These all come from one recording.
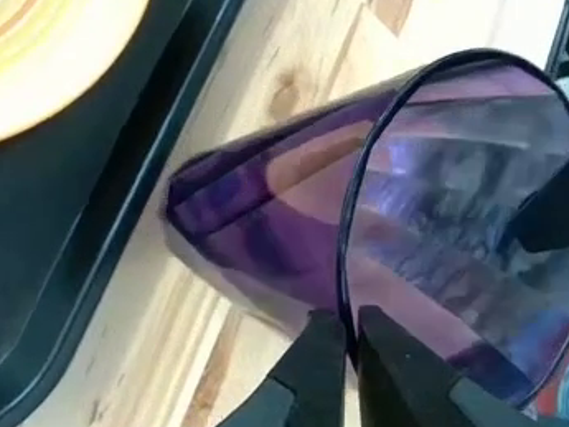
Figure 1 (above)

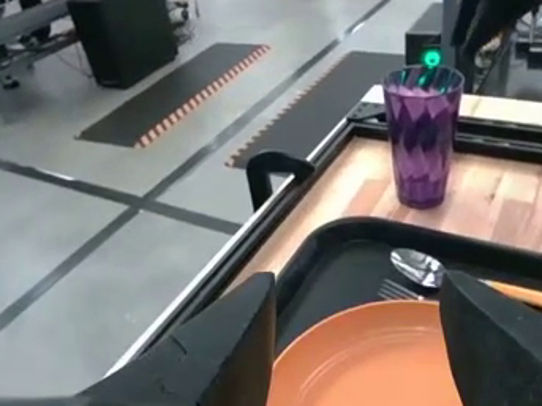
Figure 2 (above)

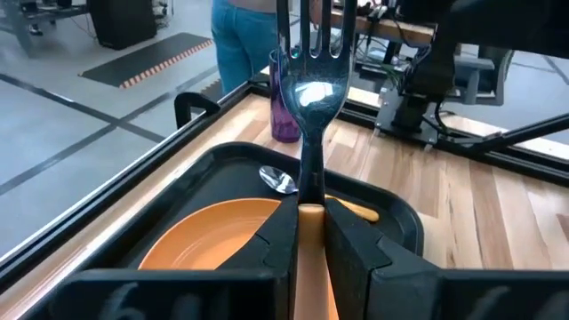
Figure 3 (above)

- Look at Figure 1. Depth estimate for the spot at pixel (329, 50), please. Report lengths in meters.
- That's 0.361 m.
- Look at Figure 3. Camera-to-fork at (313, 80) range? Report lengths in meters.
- Estimated at 0.097 m.
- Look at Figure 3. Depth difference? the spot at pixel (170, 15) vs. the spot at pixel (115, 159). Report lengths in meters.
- Approximately 2.305 m.
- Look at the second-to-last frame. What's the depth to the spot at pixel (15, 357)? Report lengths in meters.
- Roughly 1.705 m.
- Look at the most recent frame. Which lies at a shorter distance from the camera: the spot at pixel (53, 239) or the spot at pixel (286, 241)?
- That would be the spot at pixel (286, 241).
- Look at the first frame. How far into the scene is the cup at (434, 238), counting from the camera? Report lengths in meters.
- It's roughly 0.157 m from the lens.
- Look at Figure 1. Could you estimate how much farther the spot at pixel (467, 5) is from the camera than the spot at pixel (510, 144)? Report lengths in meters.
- The spot at pixel (467, 5) sits 0.293 m further back.
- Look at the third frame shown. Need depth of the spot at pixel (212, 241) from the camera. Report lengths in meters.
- Maybe 0.363 m.
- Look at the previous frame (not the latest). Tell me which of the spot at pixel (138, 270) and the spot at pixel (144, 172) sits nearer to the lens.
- Looks like the spot at pixel (138, 270).
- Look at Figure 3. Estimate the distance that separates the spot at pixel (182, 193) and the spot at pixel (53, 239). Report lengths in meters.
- ~0.158 m
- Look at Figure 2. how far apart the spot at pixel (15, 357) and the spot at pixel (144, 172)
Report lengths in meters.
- They're about 1.095 m apart.
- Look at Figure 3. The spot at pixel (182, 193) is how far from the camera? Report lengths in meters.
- Depth: 0.428 m.
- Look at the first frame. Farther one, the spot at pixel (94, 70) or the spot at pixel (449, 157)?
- That would be the spot at pixel (94, 70).
